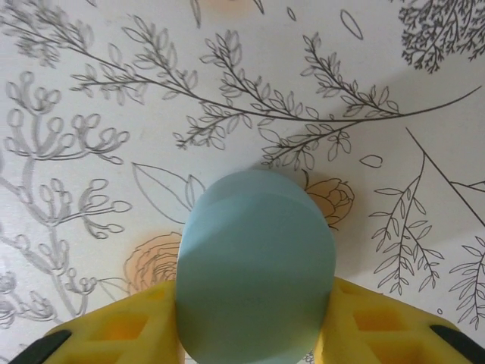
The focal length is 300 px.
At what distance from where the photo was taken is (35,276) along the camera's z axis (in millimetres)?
103

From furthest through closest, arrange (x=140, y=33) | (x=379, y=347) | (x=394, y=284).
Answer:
1. (x=394, y=284)
2. (x=140, y=33)
3. (x=379, y=347)

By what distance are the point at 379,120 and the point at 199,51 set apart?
5.5 centimetres

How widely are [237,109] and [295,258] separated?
0.044 meters

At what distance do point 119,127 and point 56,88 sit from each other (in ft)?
0.066

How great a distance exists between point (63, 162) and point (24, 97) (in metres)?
0.020

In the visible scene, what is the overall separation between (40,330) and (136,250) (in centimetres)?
5.4

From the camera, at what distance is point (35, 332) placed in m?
0.112

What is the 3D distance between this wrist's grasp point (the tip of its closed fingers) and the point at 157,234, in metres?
0.036

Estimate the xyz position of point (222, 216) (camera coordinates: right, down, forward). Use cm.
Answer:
(-0.5, 0.8, 7.2)

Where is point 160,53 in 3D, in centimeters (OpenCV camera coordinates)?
(-2.3, -3.5, 8.0)

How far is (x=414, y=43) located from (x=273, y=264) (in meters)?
0.070

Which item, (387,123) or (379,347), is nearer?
(379,347)

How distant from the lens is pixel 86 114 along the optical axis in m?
0.085

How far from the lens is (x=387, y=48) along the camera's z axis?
0.080 meters

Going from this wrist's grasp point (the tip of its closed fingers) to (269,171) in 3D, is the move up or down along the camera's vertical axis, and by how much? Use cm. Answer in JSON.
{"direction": "up", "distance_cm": 3.9}

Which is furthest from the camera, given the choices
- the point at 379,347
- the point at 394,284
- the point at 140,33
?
the point at 394,284

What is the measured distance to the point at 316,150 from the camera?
3.51 inches

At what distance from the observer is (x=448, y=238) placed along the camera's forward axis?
0.327ft

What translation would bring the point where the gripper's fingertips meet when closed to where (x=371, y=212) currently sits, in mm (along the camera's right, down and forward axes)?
(40, -26, 3)

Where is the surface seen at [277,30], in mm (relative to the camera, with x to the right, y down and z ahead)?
(9, -40, 78)

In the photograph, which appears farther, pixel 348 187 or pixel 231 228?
pixel 348 187

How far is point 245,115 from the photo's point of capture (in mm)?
86

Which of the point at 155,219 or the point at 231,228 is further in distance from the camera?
the point at 155,219

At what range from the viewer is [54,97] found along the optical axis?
3.28 inches

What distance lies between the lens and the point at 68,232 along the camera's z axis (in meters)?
0.098

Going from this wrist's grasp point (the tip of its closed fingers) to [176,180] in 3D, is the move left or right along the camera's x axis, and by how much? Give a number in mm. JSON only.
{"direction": "left", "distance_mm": 22}
